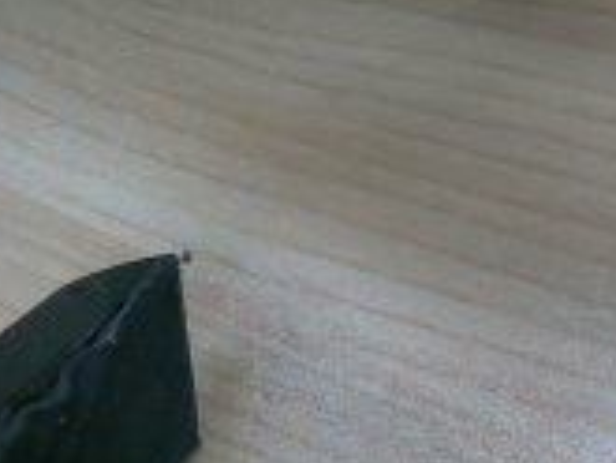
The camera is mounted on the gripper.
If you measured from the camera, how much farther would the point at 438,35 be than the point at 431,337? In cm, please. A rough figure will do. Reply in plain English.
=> Estimated 2 cm.
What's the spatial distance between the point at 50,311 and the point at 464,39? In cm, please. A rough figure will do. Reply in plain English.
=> Somewhere around 8 cm.
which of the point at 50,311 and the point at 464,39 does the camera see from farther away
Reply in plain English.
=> It's the point at 464,39.
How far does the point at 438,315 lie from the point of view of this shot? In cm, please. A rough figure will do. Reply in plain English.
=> Roughly 11 cm.
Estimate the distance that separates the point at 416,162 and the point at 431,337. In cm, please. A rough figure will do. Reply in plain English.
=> roughly 3 cm
